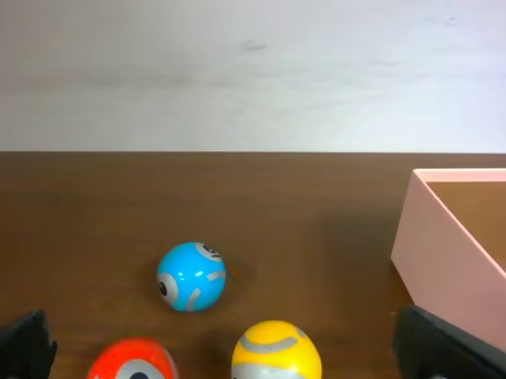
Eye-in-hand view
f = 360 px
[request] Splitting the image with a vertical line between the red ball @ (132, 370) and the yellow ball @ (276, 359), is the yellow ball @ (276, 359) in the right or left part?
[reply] Right
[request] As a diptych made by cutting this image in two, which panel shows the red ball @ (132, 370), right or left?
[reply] Left
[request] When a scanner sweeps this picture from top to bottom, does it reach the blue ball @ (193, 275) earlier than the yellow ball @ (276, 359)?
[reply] Yes
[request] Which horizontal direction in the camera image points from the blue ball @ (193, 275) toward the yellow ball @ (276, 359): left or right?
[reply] Right
